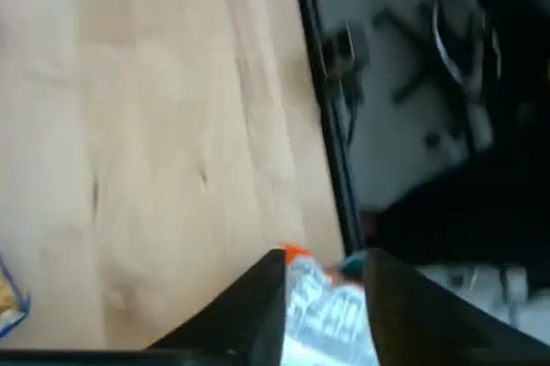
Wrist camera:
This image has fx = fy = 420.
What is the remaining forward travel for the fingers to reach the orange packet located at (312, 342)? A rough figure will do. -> 14 centimeters
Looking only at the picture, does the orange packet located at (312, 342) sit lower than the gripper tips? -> yes
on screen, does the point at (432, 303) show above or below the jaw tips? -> below
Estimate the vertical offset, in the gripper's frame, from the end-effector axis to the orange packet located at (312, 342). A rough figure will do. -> 14 centimeters down
